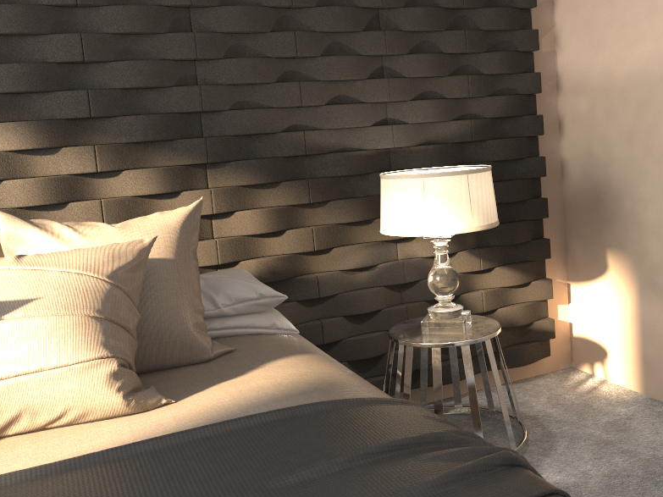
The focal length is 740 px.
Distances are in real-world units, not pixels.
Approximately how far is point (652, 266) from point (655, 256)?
0.05 m

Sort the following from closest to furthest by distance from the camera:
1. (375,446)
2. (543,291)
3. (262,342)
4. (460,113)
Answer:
(375,446)
(262,342)
(460,113)
(543,291)

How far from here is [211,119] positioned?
2942 mm

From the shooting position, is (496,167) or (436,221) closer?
(436,221)

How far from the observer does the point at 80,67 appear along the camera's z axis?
276 cm

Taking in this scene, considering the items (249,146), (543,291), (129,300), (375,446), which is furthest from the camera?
(543,291)

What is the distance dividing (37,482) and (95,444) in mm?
222

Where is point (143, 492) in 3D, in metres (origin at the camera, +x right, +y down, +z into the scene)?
(-0.34, 0.44, 1.40)

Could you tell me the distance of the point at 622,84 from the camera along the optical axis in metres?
3.14

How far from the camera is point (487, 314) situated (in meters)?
3.49

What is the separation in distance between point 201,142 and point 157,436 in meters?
1.45

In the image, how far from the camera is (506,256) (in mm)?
3496

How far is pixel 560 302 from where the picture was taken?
3708 mm

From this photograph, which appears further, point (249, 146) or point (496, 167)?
point (496, 167)

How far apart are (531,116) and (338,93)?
0.97m

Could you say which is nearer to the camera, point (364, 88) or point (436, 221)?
point (436, 221)

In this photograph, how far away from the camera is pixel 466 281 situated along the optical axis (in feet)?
11.2

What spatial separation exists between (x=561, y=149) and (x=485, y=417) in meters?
1.37

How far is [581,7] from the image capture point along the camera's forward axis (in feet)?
10.9

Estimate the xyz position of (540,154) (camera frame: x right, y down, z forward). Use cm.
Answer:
(103, -46, 358)

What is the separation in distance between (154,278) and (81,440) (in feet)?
1.95

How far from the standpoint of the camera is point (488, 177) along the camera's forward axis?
2.75 m

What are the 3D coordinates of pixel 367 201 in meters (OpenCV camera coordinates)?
(0.16, -0.20, 3.18)
